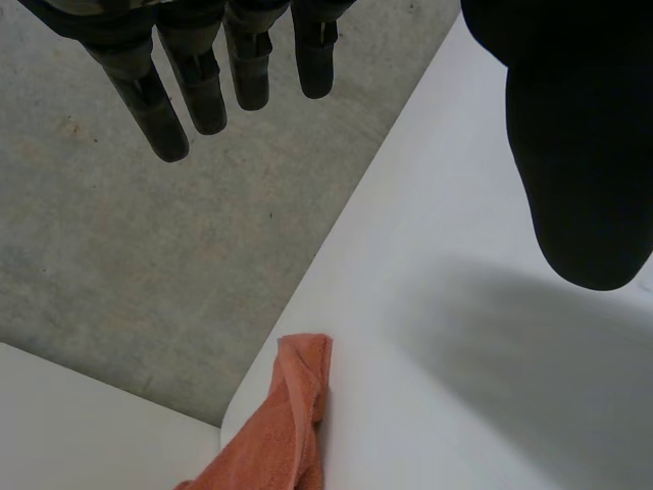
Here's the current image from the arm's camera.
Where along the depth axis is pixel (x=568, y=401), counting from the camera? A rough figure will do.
Looks like 19 cm.

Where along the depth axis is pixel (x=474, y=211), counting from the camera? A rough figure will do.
Looks like 33 cm.

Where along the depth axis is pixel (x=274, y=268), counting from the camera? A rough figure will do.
Looks like 67 cm.

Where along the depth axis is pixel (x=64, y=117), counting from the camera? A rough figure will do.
Looks like 56 cm.

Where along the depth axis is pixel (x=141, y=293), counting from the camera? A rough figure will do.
Looks like 62 cm.

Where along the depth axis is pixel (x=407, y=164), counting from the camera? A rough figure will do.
Looks like 52 cm.

